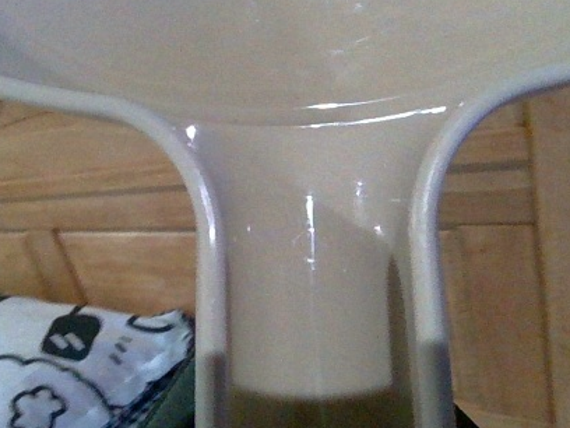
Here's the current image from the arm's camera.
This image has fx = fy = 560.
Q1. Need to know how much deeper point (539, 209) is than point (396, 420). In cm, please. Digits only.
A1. 36.4

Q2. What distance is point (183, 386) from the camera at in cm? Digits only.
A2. 8.1

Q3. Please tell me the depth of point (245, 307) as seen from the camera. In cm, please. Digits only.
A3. 8.5

